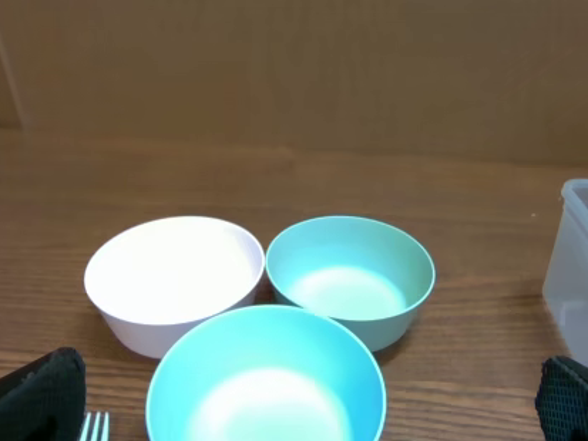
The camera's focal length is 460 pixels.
I'd like the distance from the camera to the blue bowl near 265,387. No need to be exact.
29cm
How far apart are the blue bowl near 265,387 and the point at 323,33 in real space, point to point? No need to be exact.
42cm
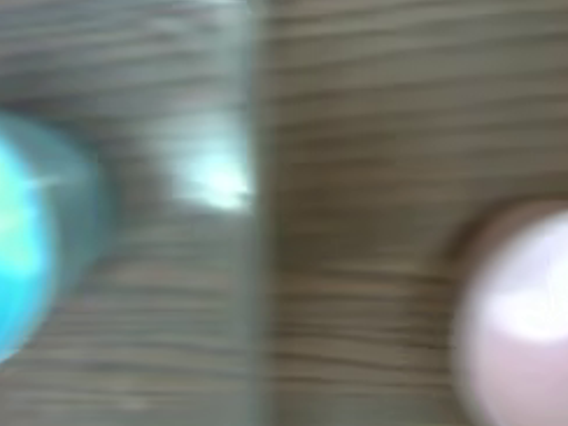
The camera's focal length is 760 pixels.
I'd like the distance from the camera to the container wall near 233,215. No need to be exact.
28cm
How far apart are the point at 152,173 and the container wall near 233,215 in real space, point to point? No need to be exact.
3cm
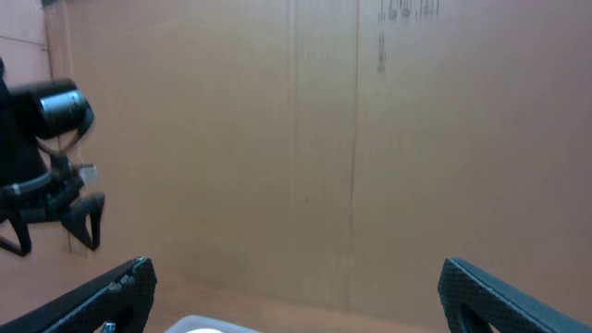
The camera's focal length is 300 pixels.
I'd like the distance from the camera to the cardboard-brown wall near 351,139. No need to be exact.
63cm
How far apart are the point at 108,200 and the cardboard-brown wall near 351,139 in real space, point to point? No need to be exact.
73cm
